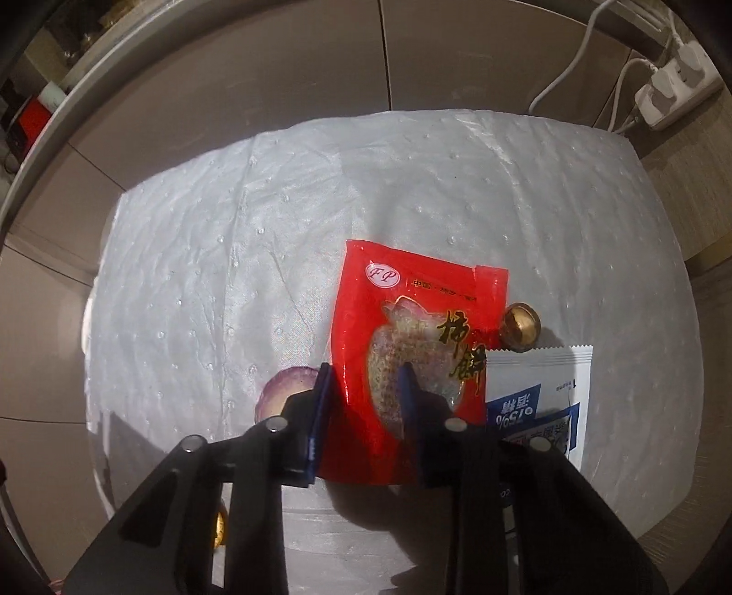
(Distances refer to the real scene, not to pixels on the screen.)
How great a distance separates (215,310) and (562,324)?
0.701 feet

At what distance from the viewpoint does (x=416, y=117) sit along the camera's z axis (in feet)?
0.616

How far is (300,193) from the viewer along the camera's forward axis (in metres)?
0.178

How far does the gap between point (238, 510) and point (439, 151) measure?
21.6 centimetres

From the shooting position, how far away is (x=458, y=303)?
0.136 meters

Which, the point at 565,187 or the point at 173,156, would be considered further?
the point at 173,156

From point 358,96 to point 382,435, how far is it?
31.7 centimetres

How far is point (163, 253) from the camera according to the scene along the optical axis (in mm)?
186

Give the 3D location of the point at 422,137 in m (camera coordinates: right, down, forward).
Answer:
(0.042, -0.120, 0.180)

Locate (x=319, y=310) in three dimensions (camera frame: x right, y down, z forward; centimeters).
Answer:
(-2.5, 0.5, 15.4)

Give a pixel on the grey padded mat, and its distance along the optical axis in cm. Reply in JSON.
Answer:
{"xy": [229, 252], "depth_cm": 17.4}

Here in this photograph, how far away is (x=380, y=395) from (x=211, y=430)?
0.368 ft

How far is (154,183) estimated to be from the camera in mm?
216

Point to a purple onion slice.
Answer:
(279, 394)

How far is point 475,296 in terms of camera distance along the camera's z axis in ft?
0.454

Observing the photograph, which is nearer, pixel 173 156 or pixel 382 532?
pixel 382 532

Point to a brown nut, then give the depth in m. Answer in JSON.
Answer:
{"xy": [522, 327], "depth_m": 0.124}

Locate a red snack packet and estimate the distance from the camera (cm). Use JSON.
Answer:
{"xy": [412, 298], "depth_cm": 13.5}

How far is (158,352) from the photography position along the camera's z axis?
162mm

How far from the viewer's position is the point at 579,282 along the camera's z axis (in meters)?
0.139
